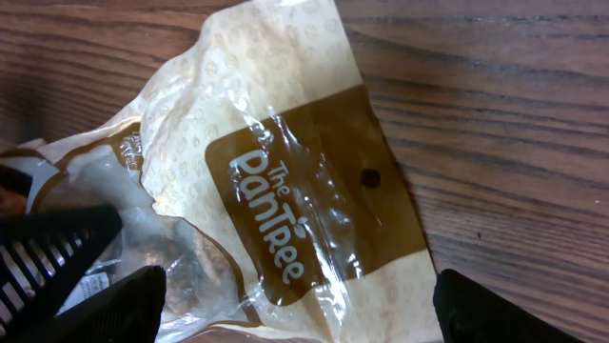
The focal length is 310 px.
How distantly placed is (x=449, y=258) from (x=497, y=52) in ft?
0.250

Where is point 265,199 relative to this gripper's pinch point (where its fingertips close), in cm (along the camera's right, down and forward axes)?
(-1.4, -2.4, 2.2)

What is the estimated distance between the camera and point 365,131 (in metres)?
0.117

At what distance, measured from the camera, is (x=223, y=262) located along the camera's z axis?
0.131 metres

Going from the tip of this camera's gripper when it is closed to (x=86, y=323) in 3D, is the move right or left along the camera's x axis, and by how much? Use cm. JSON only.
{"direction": "left", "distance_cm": 4.3}

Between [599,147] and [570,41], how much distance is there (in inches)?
1.34

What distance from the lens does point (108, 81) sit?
0.157 meters

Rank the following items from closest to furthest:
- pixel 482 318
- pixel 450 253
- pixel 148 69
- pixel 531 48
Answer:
pixel 482 318
pixel 531 48
pixel 450 253
pixel 148 69

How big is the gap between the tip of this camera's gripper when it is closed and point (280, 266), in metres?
0.030

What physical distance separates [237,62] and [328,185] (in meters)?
0.055

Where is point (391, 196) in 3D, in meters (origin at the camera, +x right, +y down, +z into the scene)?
(0.035, 0.010, 0.120)

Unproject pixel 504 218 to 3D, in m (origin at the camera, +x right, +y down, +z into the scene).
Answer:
(0.073, 0.017, 0.110)

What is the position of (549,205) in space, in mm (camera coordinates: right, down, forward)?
(85, 12, 104)

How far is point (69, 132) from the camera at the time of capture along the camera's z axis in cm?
17.7

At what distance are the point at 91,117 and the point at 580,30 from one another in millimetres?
212

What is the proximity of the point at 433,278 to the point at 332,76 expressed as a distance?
9.0 cm

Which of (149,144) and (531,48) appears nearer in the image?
(531,48)

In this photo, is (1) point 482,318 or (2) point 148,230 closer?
(1) point 482,318

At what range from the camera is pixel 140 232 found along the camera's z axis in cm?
15.8

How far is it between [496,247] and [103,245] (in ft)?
0.584

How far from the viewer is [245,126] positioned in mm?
112

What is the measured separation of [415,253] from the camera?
12.3 cm

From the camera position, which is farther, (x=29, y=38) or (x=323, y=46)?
(x=29, y=38)

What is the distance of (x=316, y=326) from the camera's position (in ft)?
0.430

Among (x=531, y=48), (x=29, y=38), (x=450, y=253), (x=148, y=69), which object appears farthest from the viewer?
(x=29, y=38)

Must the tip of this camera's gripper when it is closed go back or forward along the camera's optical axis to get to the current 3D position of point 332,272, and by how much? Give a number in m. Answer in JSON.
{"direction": "forward", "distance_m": 0.028}

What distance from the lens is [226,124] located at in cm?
11.3
